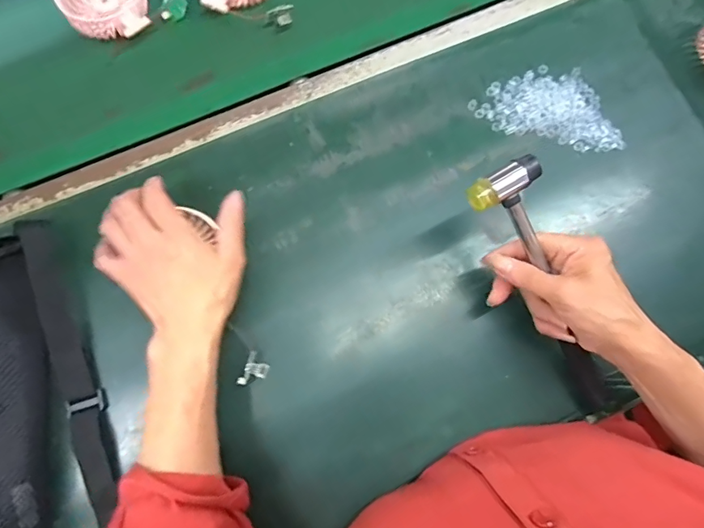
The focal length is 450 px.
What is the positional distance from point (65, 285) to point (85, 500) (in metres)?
0.191

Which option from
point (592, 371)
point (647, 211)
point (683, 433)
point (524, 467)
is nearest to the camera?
point (524, 467)

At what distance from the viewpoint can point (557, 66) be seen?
491mm

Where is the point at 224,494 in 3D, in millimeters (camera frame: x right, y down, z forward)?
(-95, 171, 335)

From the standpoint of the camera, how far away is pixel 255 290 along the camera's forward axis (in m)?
0.433

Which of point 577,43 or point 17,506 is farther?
point 577,43

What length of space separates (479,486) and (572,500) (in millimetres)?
61

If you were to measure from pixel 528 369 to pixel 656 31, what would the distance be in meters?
0.414

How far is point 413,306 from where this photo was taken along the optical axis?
44.0 cm

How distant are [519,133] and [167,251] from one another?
368 millimetres

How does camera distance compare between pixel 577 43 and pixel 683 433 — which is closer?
pixel 683 433

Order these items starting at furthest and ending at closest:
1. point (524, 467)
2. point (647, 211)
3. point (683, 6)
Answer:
point (683, 6), point (647, 211), point (524, 467)

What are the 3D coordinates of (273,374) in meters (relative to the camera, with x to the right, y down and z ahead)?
(-0.074, 0.103, 0.422)

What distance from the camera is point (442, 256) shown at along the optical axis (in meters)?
0.452

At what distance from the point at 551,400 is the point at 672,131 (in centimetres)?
32.0

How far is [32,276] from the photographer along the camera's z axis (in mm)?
408

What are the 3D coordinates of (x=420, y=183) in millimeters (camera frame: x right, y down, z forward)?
(72, -85, 471)

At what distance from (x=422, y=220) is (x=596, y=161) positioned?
197mm

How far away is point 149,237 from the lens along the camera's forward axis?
38.0 cm

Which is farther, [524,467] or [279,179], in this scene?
[279,179]

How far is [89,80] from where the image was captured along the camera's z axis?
0.537m

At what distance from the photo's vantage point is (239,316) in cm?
42.5

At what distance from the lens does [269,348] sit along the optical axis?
0.426m
